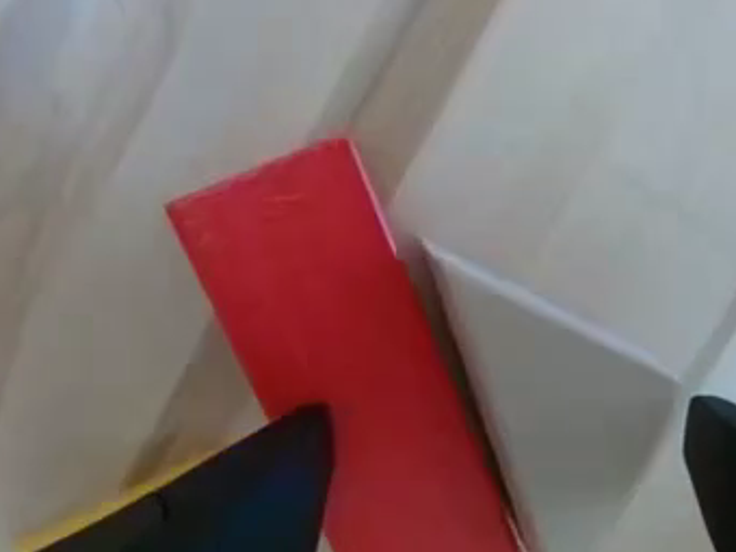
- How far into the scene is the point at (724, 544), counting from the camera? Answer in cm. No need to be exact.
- The depth is 9 cm.
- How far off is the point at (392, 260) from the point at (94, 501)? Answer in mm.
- It comes to 68 mm.
